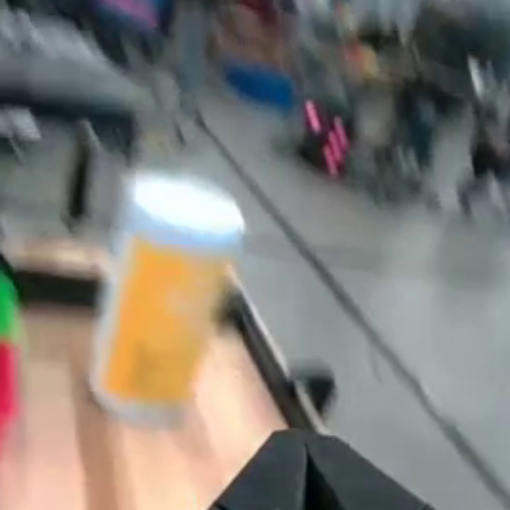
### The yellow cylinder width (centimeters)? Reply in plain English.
Best guess: 10.3 cm.

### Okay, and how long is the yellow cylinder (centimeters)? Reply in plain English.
23.6 cm.

